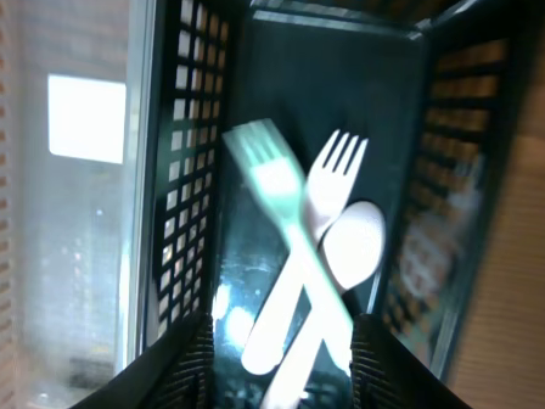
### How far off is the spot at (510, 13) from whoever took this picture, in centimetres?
13.4 cm

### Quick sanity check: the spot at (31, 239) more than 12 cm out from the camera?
yes

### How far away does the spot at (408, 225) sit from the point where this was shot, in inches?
8.2 in

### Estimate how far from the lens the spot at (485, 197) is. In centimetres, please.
14.0 cm

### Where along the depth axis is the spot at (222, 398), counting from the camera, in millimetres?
264 mm

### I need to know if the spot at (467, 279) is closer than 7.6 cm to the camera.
no

